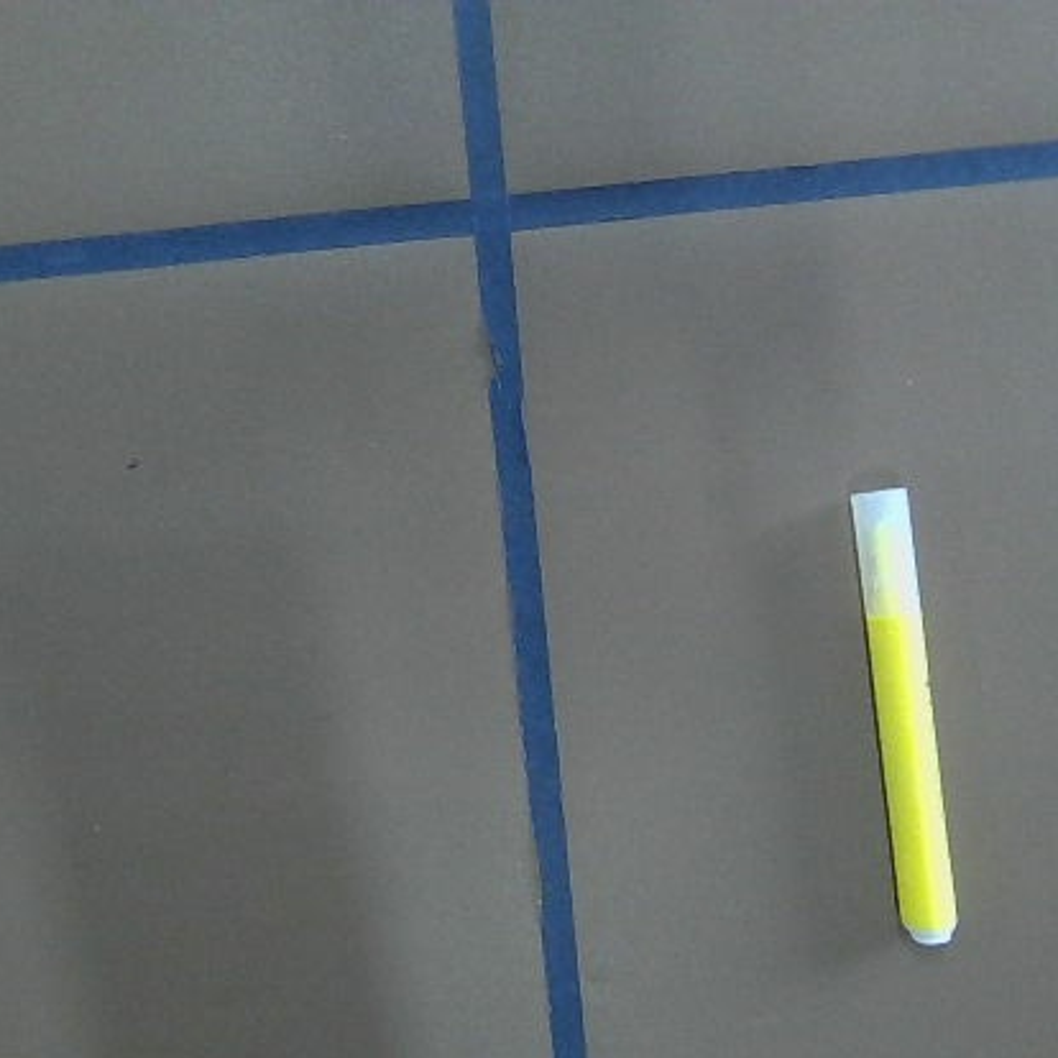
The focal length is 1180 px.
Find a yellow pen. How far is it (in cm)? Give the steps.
Position in the image: (880, 512)
Edges: (878, 493), (931, 944)
Span in pixels = sqrt((931 - 878)**2 + (944 - 493)**2) = 454 px
Real span ~ 13.3 cm
Distance from the camera = focal length * real span / span in pixels = 1180 * 13.3 / 454 = 34.6 cm
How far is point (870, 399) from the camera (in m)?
0.341
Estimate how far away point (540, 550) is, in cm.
34.4
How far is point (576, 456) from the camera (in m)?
0.341
